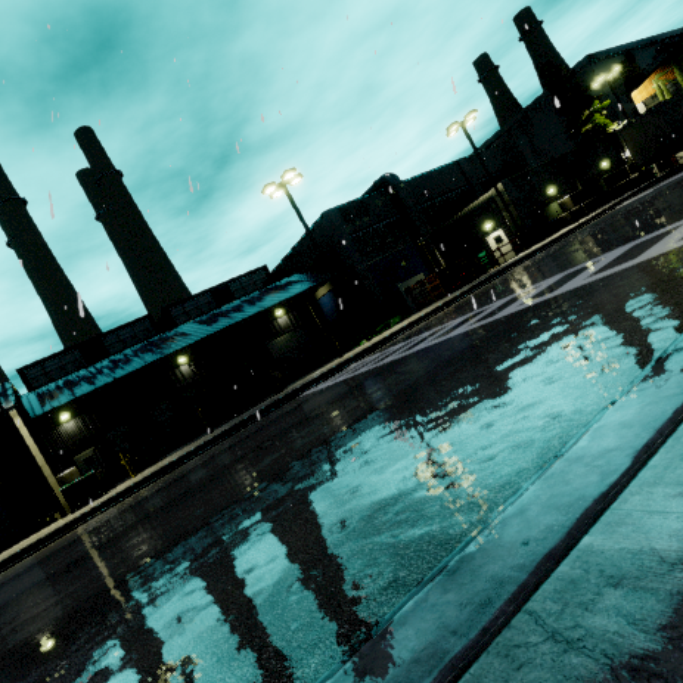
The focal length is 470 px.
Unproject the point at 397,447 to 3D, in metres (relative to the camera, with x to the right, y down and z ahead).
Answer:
(0.49, 0.98, 4.26)

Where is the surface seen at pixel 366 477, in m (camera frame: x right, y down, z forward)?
(0.19, 1.14, 3.87)

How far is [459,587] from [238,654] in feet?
4.58

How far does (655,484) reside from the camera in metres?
1.47

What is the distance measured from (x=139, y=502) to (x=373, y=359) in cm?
853

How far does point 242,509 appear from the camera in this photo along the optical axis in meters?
4.93

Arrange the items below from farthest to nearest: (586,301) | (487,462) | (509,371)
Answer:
(586,301), (509,371), (487,462)

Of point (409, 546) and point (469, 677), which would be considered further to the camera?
point (409, 546)

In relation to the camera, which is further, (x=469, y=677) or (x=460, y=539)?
(x=460, y=539)

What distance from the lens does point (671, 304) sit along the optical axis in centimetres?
432

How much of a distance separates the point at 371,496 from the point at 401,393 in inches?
141

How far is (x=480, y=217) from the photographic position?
37.0 meters

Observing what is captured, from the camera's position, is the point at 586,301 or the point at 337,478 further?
the point at 586,301

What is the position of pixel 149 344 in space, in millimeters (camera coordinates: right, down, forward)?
(-14231, 343, 33652)

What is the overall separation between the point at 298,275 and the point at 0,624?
37880 millimetres

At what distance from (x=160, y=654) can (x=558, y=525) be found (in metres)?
2.39

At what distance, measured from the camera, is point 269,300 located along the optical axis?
36.0m

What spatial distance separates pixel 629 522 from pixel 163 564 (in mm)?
4350

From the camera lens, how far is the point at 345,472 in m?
4.31

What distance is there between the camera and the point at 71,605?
463 centimetres

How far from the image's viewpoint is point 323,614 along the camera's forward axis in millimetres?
2136

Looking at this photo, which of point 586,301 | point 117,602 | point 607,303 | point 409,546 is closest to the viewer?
point 409,546

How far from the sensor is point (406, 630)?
1.29m
